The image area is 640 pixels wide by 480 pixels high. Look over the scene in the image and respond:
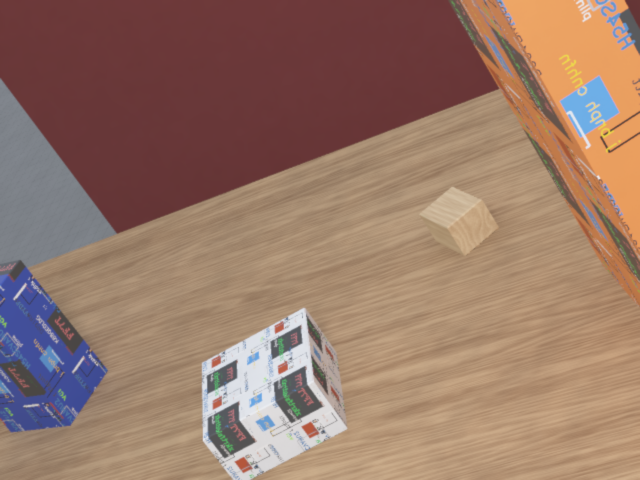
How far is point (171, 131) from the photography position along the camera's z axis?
1.862 metres

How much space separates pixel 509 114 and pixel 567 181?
37.2cm

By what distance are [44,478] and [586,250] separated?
1.568 feet

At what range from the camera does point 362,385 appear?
120.9 centimetres

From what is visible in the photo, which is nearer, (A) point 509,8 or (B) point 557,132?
(A) point 509,8

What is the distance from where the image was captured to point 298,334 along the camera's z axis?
3.982 ft

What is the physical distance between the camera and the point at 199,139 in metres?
1.860

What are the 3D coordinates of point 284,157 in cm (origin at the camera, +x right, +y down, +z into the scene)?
(-3.9, -9.1, 185.0)

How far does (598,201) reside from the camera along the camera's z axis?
0.960 m

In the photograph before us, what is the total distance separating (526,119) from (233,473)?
0.334 metres

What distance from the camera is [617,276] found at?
3.661ft

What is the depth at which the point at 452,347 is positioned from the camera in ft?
3.890

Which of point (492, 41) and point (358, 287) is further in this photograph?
point (358, 287)

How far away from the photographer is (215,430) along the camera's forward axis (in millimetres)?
1171

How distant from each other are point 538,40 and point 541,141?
19.8 centimetres

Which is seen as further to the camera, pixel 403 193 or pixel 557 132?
pixel 403 193

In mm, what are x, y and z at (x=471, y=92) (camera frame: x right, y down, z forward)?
(158, -154, 1747)
